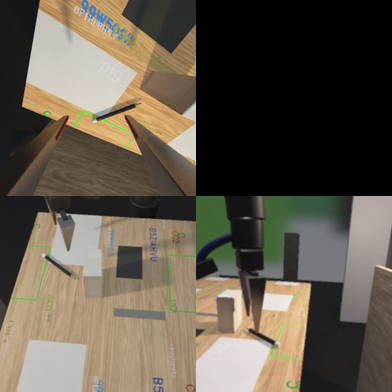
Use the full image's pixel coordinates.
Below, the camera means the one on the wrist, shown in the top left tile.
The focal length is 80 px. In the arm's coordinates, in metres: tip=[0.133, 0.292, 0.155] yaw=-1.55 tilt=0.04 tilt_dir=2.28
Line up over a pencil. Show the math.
Pencil: at (115, 112)
Going straight down, the gripper lands at: (97, 100)
Offset right in the picture ≈ 0.039 m
Offset up in the picture ≈ -0.026 m
Picture right, in the arm's axes = (cos(yaw), sin(yaw)) = (cos(-1.55), sin(-1.55)) = (0.021, -1.000)
Picture up, in the arm's axes = (-sin(yaw), cos(yaw)) = (1.000, 0.021)
Move = offset right * picture right + offset up * picture up = 0.039 * (0.021, -1.000) + (-0.026) * (1.000, 0.021) = (-0.025, -0.040) m
New position = tip + move = (0.133, 0.292) + (-0.025, -0.040) = (0.108, 0.252) m
Length of the move = sqrt((-0.025)^2 + (-0.040)^2) = 0.047 m
Lined up before the move (within 0.02 m)? 0.047 >= 0.02, so no
